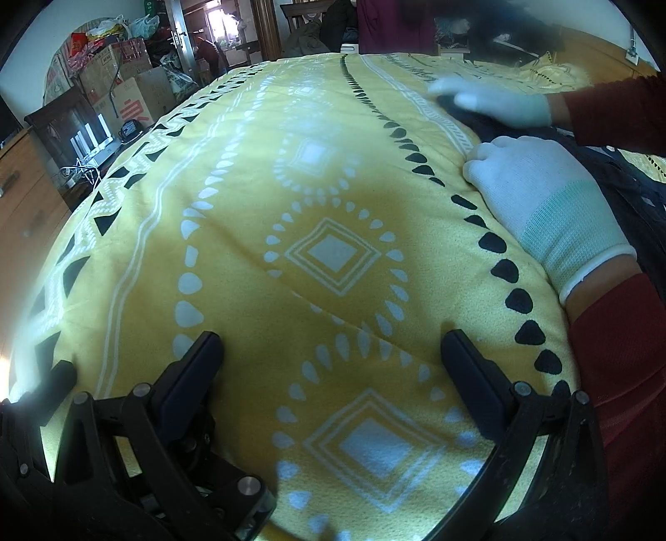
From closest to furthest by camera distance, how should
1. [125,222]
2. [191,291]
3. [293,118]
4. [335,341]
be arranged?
[335,341] → [191,291] → [125,222] → [293,118]

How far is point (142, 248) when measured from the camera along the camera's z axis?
0.476 ft

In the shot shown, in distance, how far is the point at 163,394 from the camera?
61 millimetres

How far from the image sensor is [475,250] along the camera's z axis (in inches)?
4.77

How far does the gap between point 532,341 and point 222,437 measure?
140mm

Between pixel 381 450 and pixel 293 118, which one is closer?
pixel 381 450

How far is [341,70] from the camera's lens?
20.44 inches

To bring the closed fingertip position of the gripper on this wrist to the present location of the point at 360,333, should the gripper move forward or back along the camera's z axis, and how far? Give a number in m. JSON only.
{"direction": "back", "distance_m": 0.027}

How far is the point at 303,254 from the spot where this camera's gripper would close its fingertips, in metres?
0.045

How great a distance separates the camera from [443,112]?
0.955 ft

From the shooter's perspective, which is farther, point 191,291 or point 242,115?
point 242,115

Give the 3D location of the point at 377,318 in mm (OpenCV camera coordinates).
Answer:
(21, 23, 107)

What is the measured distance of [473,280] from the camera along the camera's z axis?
0.368 feet

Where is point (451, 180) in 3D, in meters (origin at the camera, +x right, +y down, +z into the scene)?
(0.094, -0.065, 0.172)

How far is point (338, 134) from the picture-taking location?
0.767ft

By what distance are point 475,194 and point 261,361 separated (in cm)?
17.2

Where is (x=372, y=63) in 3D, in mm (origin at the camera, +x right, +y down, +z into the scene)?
(142, -640, 618)

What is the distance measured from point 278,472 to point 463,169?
22.7cm

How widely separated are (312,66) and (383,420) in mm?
843

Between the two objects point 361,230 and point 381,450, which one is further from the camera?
point 361,230

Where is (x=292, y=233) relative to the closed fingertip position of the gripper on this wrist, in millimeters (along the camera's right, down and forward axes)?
(-21, -55, 14)

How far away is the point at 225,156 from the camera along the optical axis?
0.222 metres

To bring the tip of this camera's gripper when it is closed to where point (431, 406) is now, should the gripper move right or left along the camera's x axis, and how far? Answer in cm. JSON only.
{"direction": "right", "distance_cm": 3.8}

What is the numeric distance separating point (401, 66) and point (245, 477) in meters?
0.878

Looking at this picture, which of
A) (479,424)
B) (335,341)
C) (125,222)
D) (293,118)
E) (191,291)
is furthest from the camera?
(293,118)

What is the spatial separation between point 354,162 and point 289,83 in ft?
1.315

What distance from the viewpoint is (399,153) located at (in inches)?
8.03
